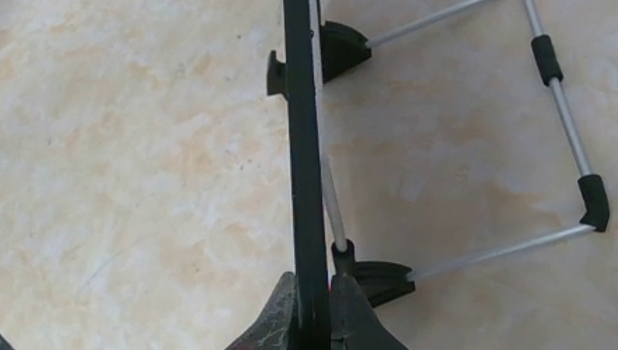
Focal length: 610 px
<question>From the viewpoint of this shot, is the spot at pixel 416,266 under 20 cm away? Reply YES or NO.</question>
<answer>NO.</answer>
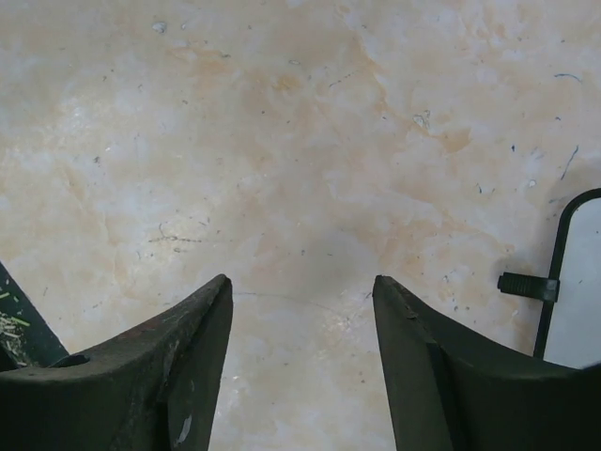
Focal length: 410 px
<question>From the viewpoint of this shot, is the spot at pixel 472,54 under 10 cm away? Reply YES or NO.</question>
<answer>NO.</answer>
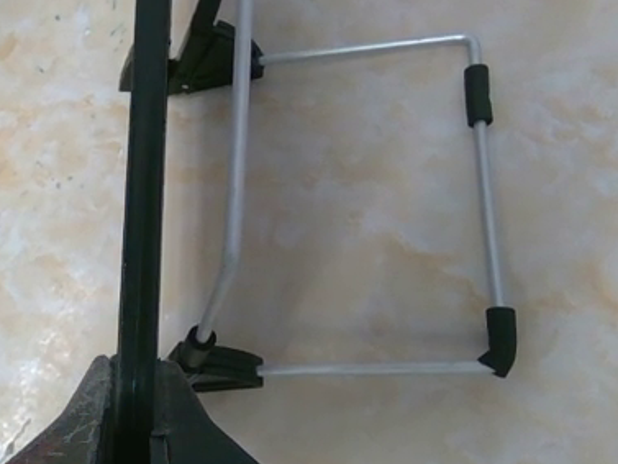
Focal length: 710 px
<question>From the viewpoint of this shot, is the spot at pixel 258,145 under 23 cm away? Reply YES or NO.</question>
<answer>NO.</answer>
